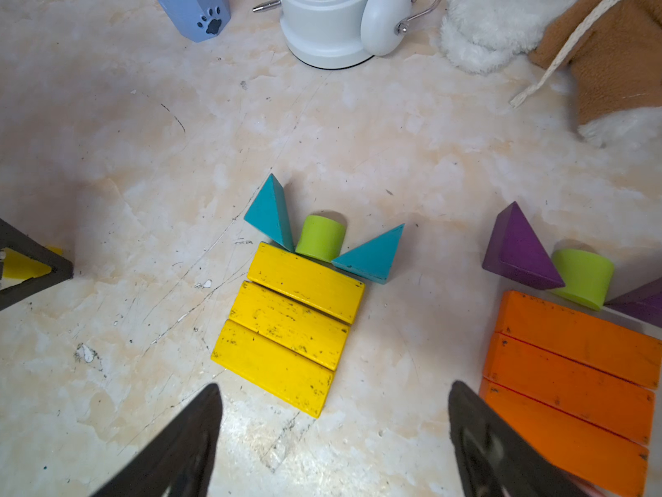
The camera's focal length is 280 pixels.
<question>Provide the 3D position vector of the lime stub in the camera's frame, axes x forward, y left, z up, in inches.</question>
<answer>(8.5, 0.3, 0.2)</answer>
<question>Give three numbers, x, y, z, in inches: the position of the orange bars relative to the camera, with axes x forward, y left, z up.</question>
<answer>(6.9, -6.0, -2.9)</answer>
